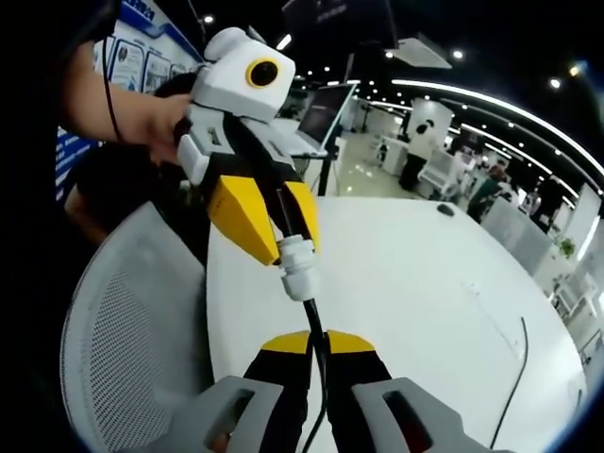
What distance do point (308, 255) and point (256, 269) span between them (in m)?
0.285

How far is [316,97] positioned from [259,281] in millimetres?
737

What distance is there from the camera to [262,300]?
0.307 m

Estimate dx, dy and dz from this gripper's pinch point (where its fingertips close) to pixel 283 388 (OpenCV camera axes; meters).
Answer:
(-0.013, -0.009, -0.072)

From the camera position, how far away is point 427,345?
0.867ft

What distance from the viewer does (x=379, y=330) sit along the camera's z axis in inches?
11.35

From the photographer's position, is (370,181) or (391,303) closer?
(391,303)

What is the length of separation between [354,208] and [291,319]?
445mm

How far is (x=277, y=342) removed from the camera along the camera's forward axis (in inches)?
3.35

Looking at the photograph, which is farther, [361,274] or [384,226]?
[384,226]

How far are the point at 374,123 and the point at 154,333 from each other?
5.938 m

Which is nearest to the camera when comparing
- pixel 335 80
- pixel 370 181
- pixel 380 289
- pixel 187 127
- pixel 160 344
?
pixel 187 127

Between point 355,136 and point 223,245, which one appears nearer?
point 223,245

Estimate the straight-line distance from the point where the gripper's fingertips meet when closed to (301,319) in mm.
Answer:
181

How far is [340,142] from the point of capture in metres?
1.907

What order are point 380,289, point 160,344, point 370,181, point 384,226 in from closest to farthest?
point 160,344 < point 380,289 < point 384,226 < point 370,181

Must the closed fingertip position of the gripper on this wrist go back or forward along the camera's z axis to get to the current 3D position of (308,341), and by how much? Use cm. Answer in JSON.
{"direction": "back", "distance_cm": 3.7}

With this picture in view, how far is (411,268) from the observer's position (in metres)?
0.431

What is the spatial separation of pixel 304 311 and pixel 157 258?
0.801 feet

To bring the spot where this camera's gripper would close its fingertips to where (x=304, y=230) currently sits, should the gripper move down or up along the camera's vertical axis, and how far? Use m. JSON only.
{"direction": "up", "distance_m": 0.064}

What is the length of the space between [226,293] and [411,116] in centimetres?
572.0

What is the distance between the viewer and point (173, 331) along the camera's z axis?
0.659ft

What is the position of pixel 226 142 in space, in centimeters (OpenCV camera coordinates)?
(-5.3, -5.8, 11.0)

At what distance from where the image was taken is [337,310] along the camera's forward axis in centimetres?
31.3

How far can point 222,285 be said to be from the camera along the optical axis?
31.5 centimetres

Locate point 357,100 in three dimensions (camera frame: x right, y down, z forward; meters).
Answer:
(1.332, -3.797, 4.658)

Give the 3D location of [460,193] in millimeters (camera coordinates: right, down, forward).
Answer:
(2415, -646, 2519)
